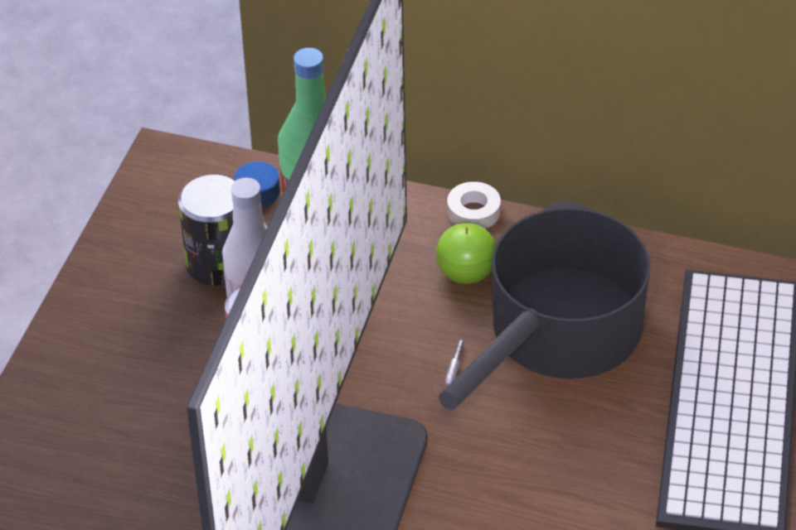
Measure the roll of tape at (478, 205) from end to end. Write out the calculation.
Physical span ~ 5.9 cm
Edges: (448, 205), (499, 205)
Span in pixels = 499 - 448 = 51 px
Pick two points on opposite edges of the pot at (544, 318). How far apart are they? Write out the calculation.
Physical span ~ 16.4 cm
Edges: (493, 299), (632, 351)
Span in pixels = sqrt((632 - 493)**2 + (351 - 299)**2) = 148 px
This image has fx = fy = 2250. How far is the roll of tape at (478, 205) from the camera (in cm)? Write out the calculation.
Distance = focal length * physical span / span in pixels = 2250 * 5.9 / 51 = 260.3 cm
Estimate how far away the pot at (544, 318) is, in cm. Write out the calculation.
Distance = focal length * physical span / span in pixels = 2250 * 16.4 / 148 = 249.3 cm
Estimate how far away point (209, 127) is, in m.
4.083
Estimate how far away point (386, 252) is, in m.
2.377
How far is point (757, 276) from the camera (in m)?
2.529
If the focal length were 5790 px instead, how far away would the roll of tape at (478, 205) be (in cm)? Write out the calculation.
Distance = focal length * physical span / span in pixels = 5790 * 5.9 / 51 = 669.8 cm
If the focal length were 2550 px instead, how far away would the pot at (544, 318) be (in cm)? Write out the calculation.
Distance = focal length * physical span / span in pixels = 2550 * 16.4 / 148 = 282.6 cm
